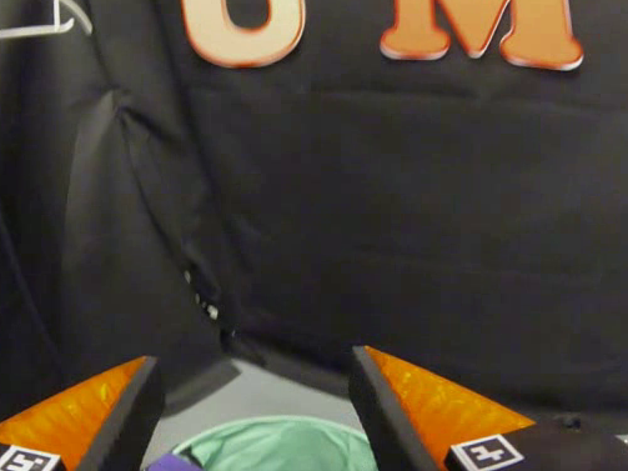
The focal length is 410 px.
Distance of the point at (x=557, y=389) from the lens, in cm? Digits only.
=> 82.1
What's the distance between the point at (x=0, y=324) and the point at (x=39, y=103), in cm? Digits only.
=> 59.0
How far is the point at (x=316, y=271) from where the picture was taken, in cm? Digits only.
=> 92.1
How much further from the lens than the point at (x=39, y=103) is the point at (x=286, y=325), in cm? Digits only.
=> 32.1
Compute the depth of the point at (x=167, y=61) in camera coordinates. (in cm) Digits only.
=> 83.1
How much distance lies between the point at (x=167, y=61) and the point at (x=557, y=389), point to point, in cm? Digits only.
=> 134.7
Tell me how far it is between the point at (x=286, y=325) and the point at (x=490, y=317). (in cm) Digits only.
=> 51.3
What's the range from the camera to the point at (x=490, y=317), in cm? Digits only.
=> 81.7
